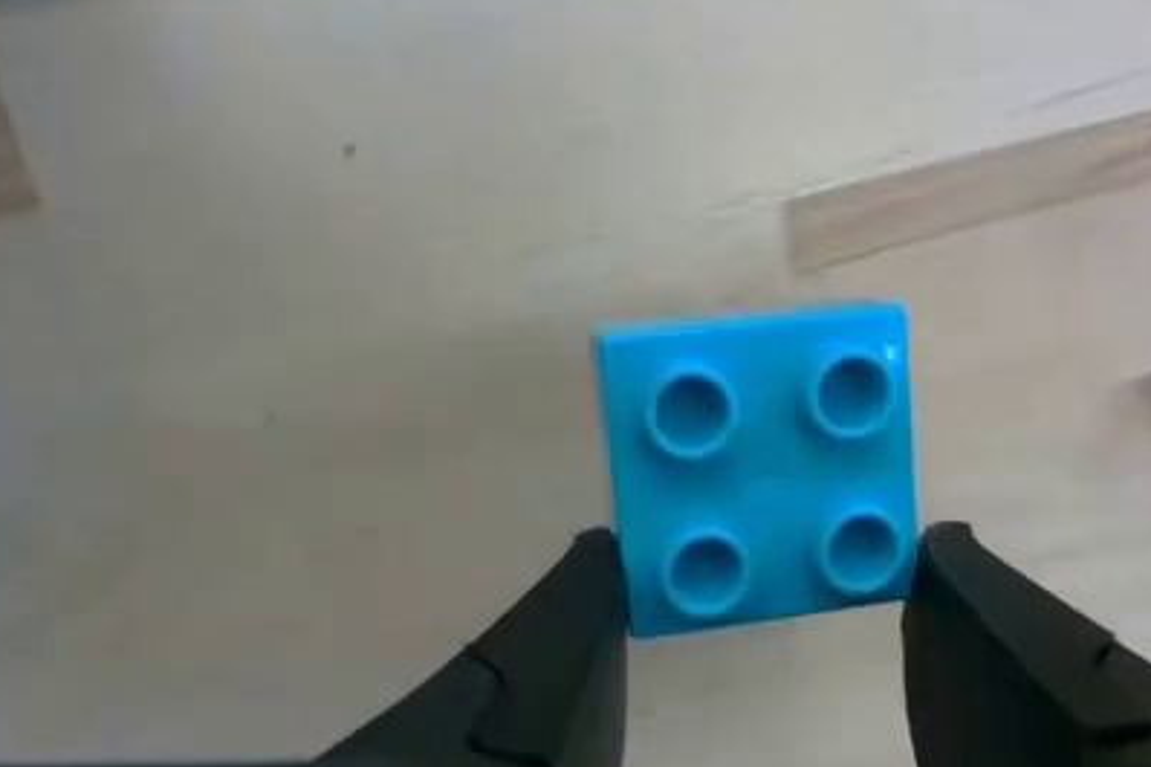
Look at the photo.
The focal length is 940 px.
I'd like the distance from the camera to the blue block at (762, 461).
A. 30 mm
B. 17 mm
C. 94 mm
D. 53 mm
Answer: C.
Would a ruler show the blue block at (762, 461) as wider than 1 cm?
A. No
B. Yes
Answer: B.
